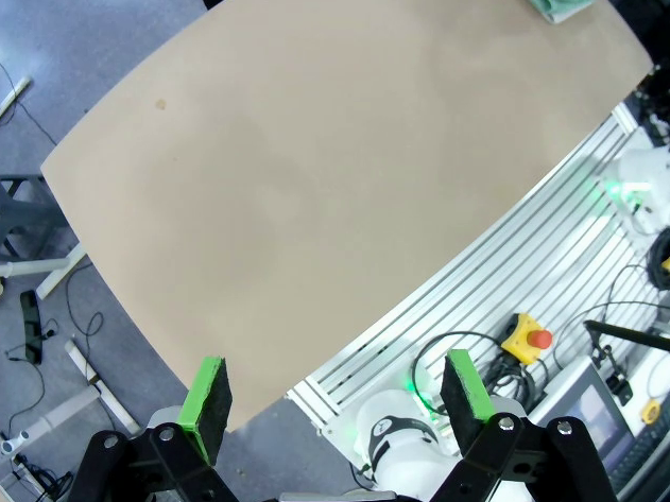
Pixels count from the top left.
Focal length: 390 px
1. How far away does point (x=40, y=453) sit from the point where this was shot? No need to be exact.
approximately 1446 mm
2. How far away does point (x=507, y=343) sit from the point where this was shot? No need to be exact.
approximately 683 mm
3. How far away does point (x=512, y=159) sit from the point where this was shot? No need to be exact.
approximately 589 mm
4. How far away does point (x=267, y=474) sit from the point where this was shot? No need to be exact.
approximately 1473 mm
